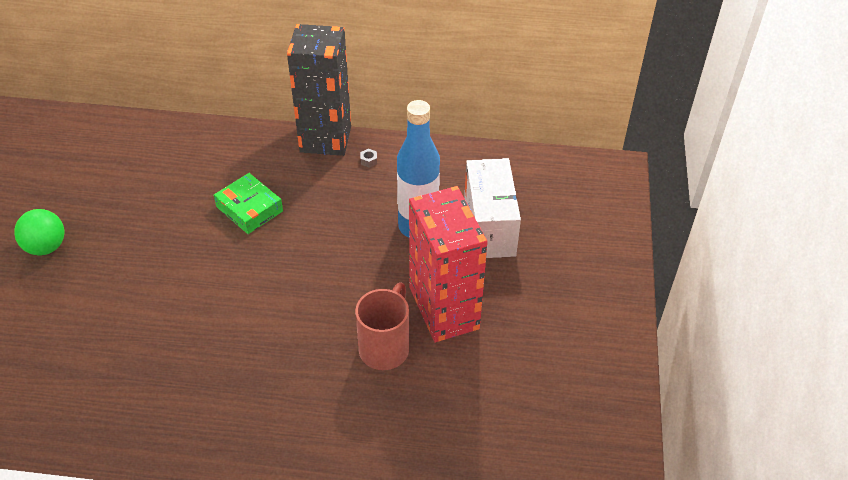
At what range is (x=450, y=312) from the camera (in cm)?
122.7

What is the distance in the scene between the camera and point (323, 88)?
139.9 cm

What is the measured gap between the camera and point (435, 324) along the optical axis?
4.051ft

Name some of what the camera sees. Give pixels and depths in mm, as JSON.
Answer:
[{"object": "box", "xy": [494, 204], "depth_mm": 1324}]

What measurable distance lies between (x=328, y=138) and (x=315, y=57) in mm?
159

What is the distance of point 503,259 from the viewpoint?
1.364 metres

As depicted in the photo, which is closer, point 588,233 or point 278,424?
point 278,424

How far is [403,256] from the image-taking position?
1366 millimetres

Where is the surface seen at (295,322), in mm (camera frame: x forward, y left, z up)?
(1287, 177, -114)

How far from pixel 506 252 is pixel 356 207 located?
24.4cm

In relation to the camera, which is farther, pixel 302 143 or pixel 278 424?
pixel 302 143

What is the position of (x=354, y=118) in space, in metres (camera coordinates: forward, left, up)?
(1.938, 0.144, 0.252)

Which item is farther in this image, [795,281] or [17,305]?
[17,305]

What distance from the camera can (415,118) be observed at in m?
1.228

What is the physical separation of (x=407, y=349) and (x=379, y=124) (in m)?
0.803

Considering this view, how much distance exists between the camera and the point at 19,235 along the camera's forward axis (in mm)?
1319

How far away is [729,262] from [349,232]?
0.560 metres

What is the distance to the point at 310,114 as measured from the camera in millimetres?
1441
